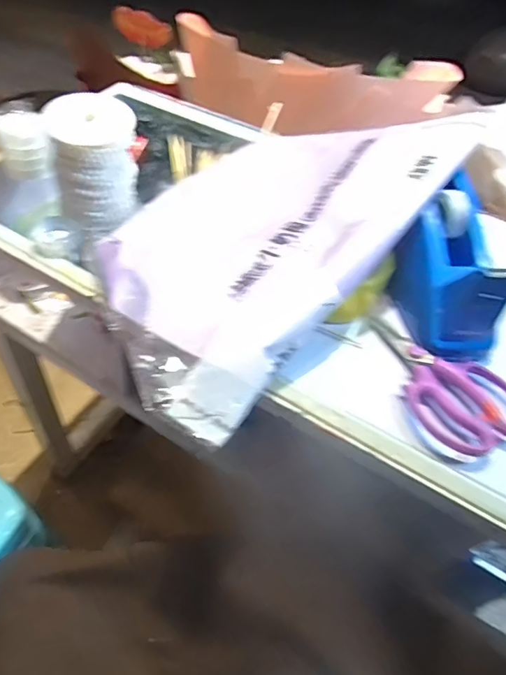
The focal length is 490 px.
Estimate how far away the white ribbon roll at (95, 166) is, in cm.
55.4
